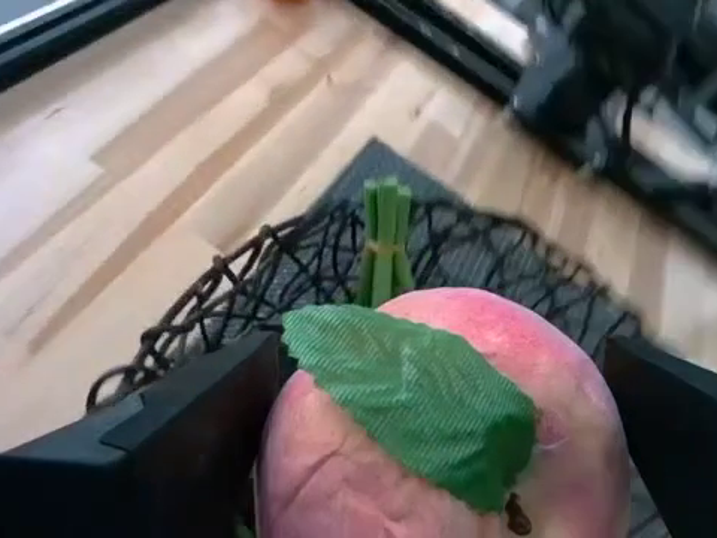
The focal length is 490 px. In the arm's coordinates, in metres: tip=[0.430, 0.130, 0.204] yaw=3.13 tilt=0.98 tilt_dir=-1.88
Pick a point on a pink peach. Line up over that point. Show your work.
Pink peach: at (432, 434)
Spot straight below the gripper: (449, 357)
Gap right in the image: about -0.017 m
Gap up in the image: about -0.024 m
Image right, in the arm's axes = (cos(yaw), sin(yaw)) = (cos(3.13), sin(3.13)) = (-1.000, 0.012)
Image up, in the arm's axes = (-sin(yaw), cos(yaw)) = (-0.012, -1.000)
Move = gap right * image right + gap up * image up = -0.017 * (-1.000, 0.012) + (-0.024) * (-0.012, -1.000) = (0.017, 0.024) m
New position = tip + move = (0.430, 0.130) + (0.017, 0.024) = (0.447, 0.154) m
Length of the move = sqrt(0.017^2 + 0.024^2) = 0.029 m
Lined up to begin with (within 0.02 m)? 0.029 >= 0.02, so no
